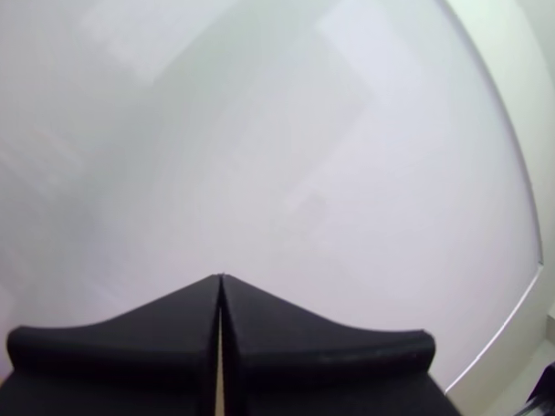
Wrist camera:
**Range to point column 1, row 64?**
Approx. 13 inches.

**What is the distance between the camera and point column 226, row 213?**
Approx. 21 inches.

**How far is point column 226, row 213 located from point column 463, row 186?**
Approx. 23 inches.

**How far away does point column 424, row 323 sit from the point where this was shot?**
Approx. 31 inches.

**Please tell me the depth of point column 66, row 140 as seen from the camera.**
Approx. 16 inches.

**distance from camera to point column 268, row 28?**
Approx. 19 inches.

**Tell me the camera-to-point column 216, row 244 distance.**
Approx. 21 inches.

